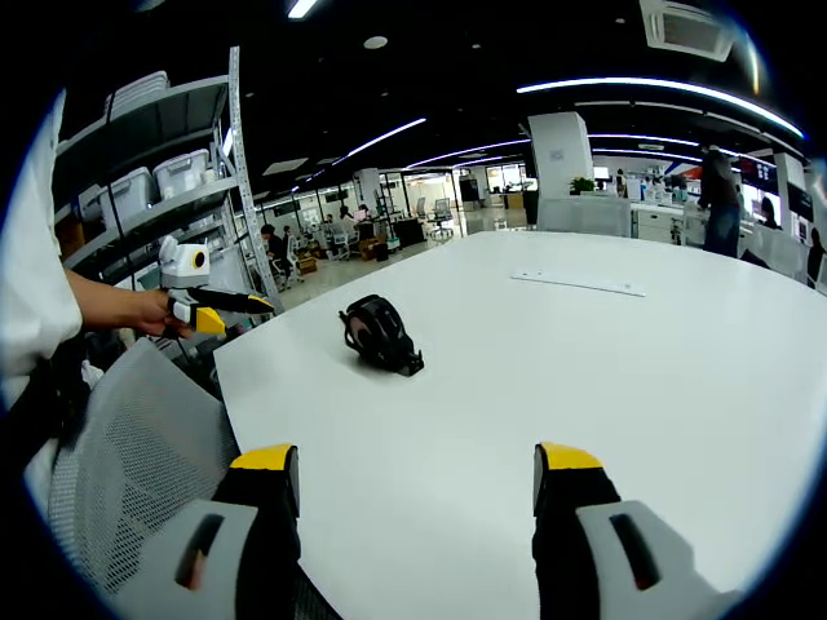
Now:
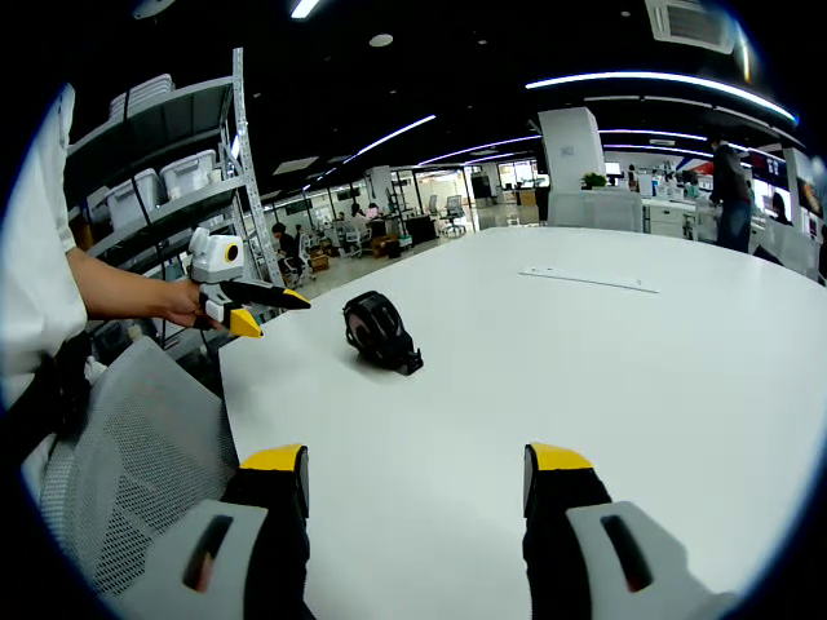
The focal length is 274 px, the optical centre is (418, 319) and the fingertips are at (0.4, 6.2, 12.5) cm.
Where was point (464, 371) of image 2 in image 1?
[464, 372]
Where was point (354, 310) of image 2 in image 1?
[356, 313]
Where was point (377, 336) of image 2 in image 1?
[379, 338]
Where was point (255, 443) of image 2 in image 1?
[250, 443]
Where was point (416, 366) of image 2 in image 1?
[417, 368]
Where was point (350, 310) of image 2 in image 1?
[352, 313]
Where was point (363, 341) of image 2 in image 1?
[364, 343]
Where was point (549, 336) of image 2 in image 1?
[544, 338]
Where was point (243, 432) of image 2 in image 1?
[246, 433]
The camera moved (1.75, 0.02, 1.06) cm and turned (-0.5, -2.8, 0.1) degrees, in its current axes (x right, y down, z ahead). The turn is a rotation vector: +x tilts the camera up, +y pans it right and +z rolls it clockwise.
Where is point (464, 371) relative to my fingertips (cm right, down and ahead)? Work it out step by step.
In image 1: (464, 372)
Lens distortion: small
Corrected for the turn = (464, 372) rotated by (0.5, 2.8, -0.1) degrees = (478, 370)
Parallax in x = 478 − 464 = 14 px
Pixels from centre = 478 − 418 = 60 px
Depth = (focal length × move right − pixels from centre × move ahead) ÷ parallax = (274 × 1.75 − 60 × 1.06) ÷ 14 = (479.5 − 63.6) ÷ 14 = 415.9 ÷ 14 = 29.7 cm
Right of the camera = (x − centre x) × depth ÷ focal length = (464 − 418) × 29.7 ÷ 274 = 5.0 cm
Down from the camera = (y − centre y) × depth ÷ focal length = (371 − 319) × 29.7 ÷ 274 = 5.6 cm
From the fingertips = (right, down, depth) − fingertips = (5.0, 5.6, 29.7) − (0.4, 6.2, 12.5) = (4.6, -0.6, 17.2) cm
Between the fingers? no
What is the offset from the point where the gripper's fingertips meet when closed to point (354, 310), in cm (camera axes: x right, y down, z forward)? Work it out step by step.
In image 1: (356, 313)
Lens distortion: small
Corrected for the turn = (356, 313) rotated by (0.5, 2.8, -0.1) degrees = (370, 311)
Parallax in x = 370 − 354 = 16 px
Pixels from centre = 370 − 418 = -48 px
Depth = (focal length × move right − pixels from centre × move ahead) ÷ parallax = (274 × 1.75 − (-48) × 1.06) ÷ 16 = (479.5 − (-50.88)) ÷ 16 = 530.38 ÷ 16 = 33.1 cm
Right of the camera = (x − centre x) × depth ÷ focal length = (354 − 418) × 33.1 ÷ 274 = -7.7 cm
Down from the camera = (y − centre y) × depth ÷ focal length = (310 − 319) × 33.1 ÷ 274 = -1.1 cm
From the fingertips = (right, down, depth) − fingertips = (-7.7, -1.1, 33.1) − (0.4, 6.2, 12.5) = (-8.1, -7.3, 20.6) cm
Between the fingers? no
